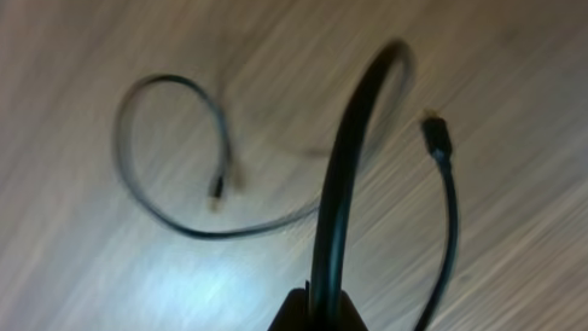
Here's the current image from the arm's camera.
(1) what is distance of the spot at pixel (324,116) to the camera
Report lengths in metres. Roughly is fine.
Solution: 0.32 m from the camera.
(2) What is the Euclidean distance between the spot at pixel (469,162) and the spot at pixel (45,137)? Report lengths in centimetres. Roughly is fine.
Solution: Close to 41 cm.
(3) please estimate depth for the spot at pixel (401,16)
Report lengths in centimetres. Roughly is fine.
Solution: The camera is 29 cm from the spot at pixel (401,16).
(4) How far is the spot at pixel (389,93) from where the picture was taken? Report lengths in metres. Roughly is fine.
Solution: It's roughly 0.30 m from the lens.
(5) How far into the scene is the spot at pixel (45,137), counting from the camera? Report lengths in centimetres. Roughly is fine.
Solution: Looks like 42 cm.
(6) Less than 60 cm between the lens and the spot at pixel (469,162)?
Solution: Yep.
